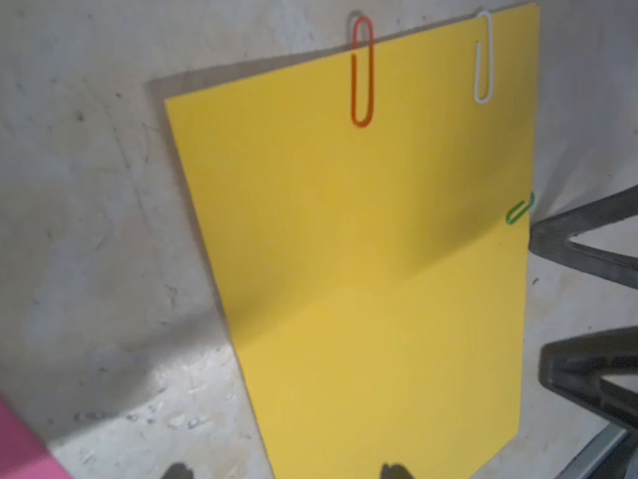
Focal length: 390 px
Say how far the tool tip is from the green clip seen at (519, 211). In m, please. 0.145 m.
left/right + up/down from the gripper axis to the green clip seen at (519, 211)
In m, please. 0.105 m to the right, 0.029 m up.
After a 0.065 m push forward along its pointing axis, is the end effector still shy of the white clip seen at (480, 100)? Yes.
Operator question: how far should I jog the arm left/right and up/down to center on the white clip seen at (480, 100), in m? 0.073 m to the right, 0.072 m up.
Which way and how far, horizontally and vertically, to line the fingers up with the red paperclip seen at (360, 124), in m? 0.025 m to the right, 0.069 m up.
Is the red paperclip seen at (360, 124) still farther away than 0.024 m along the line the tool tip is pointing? Yes.
